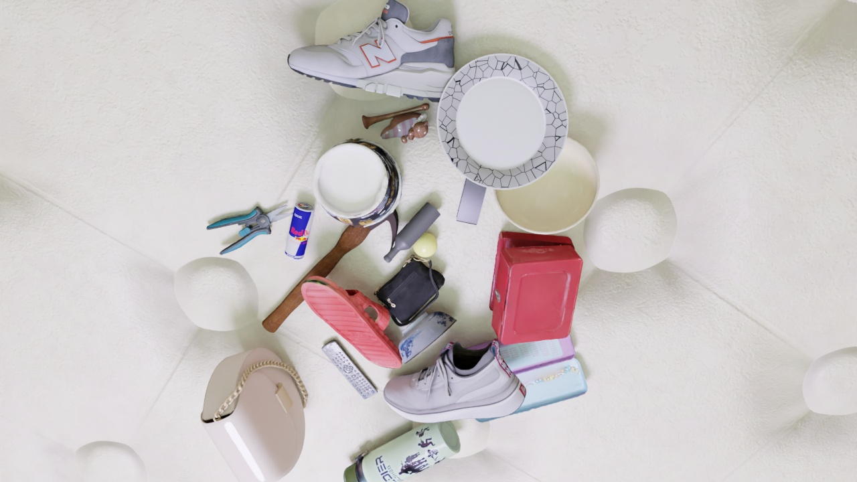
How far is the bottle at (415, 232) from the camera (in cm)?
96.9
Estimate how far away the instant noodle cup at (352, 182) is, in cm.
89.6
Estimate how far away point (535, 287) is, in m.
0.925
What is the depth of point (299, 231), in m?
0.982
